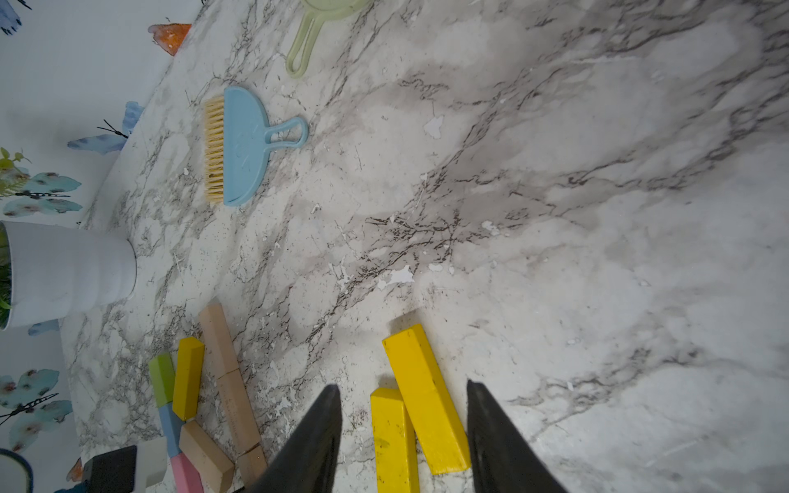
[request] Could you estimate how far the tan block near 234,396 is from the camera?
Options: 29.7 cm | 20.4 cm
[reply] 29.7 cm
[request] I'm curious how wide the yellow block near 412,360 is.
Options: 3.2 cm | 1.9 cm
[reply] 3.2 cm
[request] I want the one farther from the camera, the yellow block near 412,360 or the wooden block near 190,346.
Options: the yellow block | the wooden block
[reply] the wooden block
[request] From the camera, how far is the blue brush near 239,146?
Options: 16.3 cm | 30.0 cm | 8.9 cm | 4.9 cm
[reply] 30.0 cm
